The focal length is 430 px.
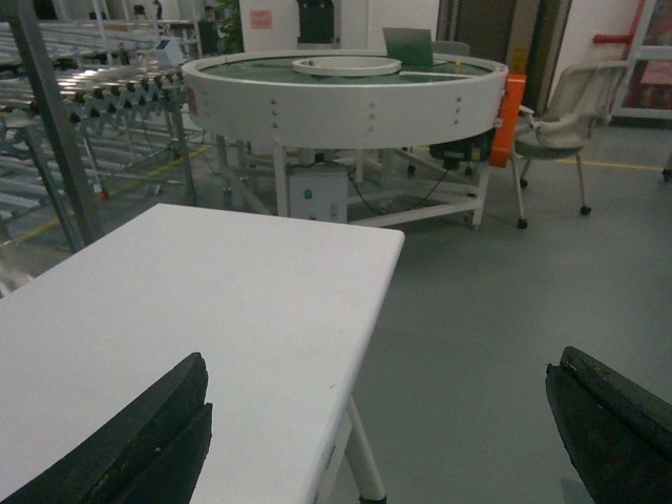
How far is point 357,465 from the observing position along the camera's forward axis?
930 mm

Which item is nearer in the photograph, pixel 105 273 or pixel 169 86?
pixel 105 273

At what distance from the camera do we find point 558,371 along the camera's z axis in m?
0.102

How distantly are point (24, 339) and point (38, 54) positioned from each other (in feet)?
2.362

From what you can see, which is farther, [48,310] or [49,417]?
[48,310]

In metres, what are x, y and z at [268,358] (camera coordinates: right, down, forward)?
(-0.085, 0.104, 0.464)

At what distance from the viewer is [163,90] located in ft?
7.336

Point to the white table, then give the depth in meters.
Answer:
[243,295], 0.567 meters

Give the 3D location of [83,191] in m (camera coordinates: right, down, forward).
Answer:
(-0.655, -0.179, 1.054)

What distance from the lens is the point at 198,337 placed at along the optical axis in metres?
0.493

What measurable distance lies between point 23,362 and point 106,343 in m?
0.081

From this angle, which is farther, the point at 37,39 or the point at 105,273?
the point at 37,39

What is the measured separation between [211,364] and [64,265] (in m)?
0.356

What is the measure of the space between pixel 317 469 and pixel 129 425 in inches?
12.34

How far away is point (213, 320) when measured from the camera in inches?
20.53

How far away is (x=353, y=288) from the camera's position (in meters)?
0.581

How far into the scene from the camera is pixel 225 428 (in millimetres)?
382

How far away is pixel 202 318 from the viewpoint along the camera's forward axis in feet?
1.725
